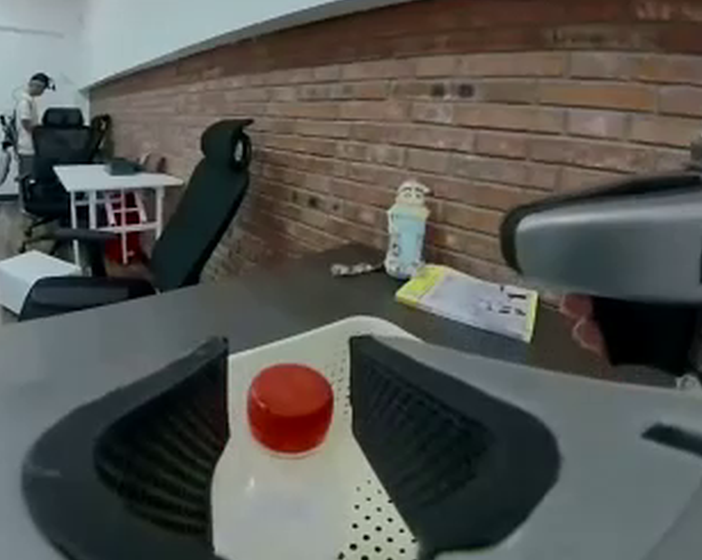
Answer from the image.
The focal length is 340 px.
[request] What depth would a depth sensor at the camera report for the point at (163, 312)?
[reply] 56.3 cm
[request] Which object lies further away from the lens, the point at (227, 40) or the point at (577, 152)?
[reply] The point at (227, 40)
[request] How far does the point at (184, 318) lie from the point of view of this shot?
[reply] 55.7 cm
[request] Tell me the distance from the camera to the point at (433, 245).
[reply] 89.2 cm
